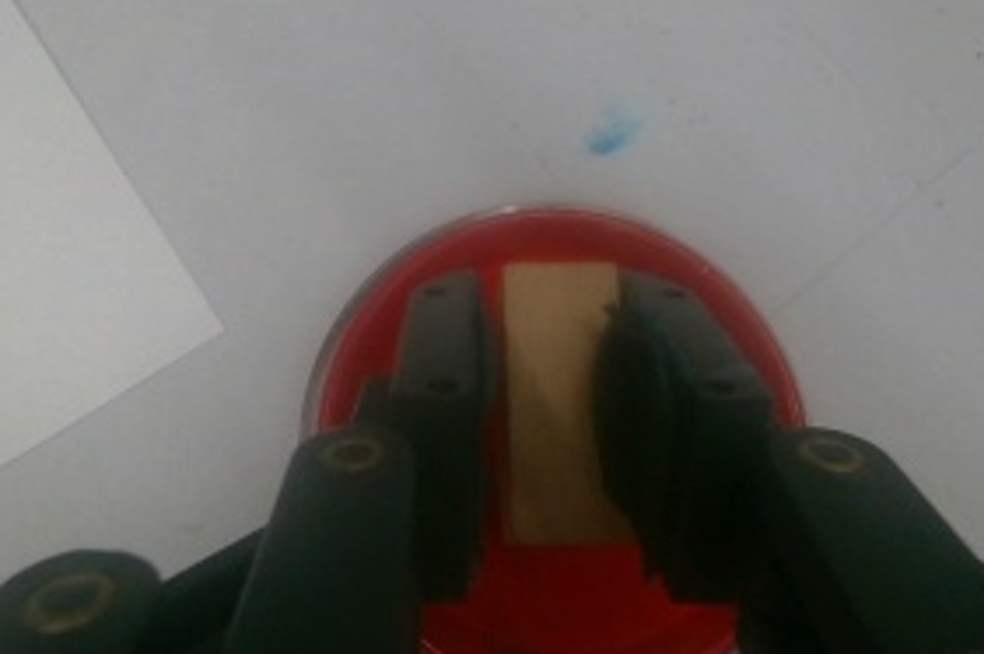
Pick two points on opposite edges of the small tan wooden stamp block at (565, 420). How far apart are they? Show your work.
Real size ~ 3.4 cm
Opposite edges: (565, 264), (565, 543)
Apparent size = 543 - 264 = 279 px
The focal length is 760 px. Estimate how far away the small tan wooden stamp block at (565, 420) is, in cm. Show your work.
Depth = focal length * real size / apparent size = 760 * 3.4 / 279 = 9.3 cm
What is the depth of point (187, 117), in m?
0.141
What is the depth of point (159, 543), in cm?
11.9
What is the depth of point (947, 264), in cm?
14.9
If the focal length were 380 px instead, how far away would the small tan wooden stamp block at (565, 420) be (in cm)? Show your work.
Depth = focal length * real size / apparent size = 380 * 3.4 / 279 = 4.6 cm
